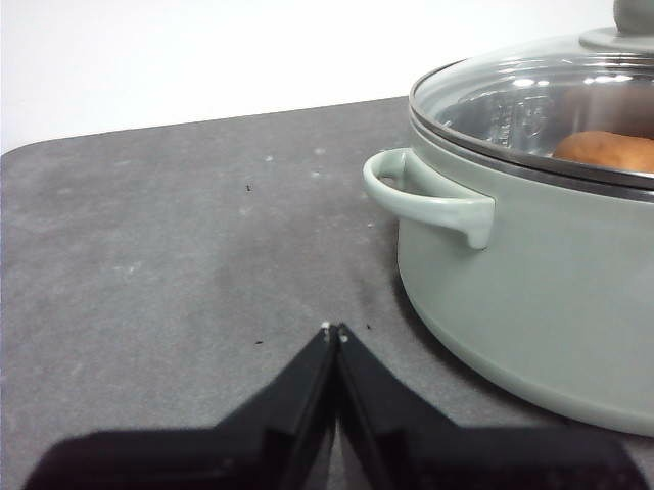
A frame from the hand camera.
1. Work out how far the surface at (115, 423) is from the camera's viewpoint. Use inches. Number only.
10.0
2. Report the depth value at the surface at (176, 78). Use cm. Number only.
68.7
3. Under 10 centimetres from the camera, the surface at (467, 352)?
no
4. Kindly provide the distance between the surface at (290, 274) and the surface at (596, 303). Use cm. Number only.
22.6
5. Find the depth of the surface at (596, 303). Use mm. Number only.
179
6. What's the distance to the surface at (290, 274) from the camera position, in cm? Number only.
36.1
